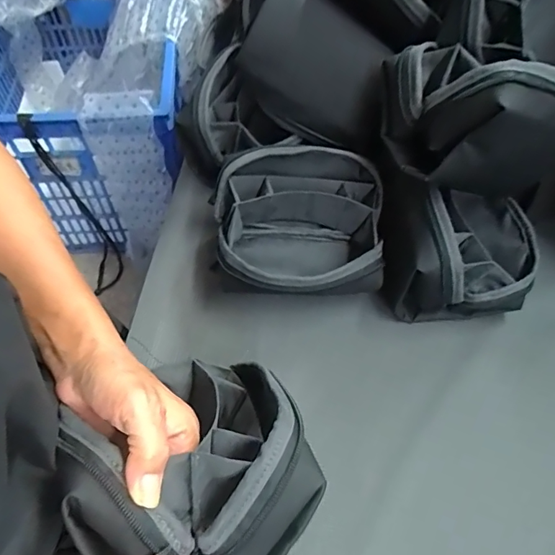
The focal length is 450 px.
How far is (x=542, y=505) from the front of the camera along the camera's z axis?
1.221 feet

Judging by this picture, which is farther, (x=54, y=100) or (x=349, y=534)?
(x=54, y=100)

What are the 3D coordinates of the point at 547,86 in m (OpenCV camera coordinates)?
(0.198, -0.137, 0.346)

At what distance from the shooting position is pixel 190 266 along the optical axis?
0.523 metres

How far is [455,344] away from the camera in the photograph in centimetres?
45.7

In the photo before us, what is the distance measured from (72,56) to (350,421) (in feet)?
8.079

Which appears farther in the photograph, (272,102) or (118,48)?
(118,48)

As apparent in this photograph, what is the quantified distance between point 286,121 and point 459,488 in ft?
1.360

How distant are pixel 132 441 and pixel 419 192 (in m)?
0.347

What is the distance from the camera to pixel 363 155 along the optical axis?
0.486 meters

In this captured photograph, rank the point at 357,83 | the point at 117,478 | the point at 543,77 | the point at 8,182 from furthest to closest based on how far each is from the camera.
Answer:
the point at 357,83
the point at 543,77
the point at 8,182
the point at 117,478

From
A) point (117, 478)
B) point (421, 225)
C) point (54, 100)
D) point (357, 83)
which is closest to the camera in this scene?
point (117, 478)

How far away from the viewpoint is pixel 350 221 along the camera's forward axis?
19.14 inches

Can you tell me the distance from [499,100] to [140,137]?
3.543 feet

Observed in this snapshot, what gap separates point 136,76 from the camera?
1612 mm

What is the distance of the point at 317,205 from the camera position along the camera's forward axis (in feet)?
1.580

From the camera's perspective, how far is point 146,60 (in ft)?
5.870

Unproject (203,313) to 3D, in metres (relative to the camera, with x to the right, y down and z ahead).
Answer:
(-0.078, 0.039, 0.479)

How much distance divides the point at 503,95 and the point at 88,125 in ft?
3.737

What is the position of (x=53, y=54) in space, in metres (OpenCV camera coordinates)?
(-1.073, -1.053, 2.329)

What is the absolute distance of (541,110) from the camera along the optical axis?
0.352 m

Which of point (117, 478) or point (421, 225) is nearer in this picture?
point (117, 478)

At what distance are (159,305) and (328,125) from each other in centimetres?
26.6
